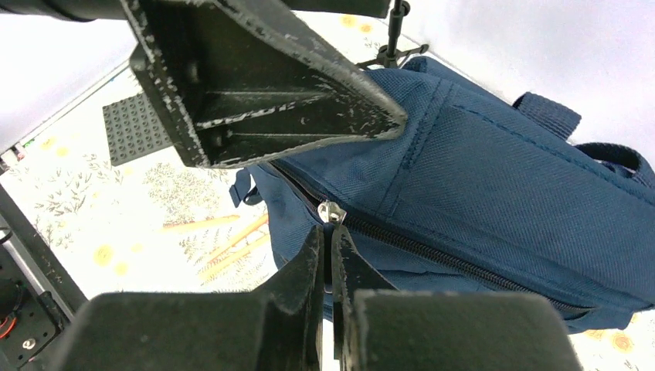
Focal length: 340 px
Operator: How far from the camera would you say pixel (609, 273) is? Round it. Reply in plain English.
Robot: Pixel (609, 273) sits about 13 cm away.
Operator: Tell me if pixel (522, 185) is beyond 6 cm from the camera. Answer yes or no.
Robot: yes
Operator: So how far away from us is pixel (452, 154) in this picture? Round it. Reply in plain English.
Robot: Maybe 13 cm.
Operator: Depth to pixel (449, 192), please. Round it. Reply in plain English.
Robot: Depth: 13 cm.
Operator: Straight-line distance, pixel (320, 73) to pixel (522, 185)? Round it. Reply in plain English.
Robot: About 9 cm apart.
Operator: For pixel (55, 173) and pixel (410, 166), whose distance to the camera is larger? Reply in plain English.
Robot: Pixel (55, 173) is further.
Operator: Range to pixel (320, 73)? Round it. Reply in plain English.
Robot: That's 11 cm.
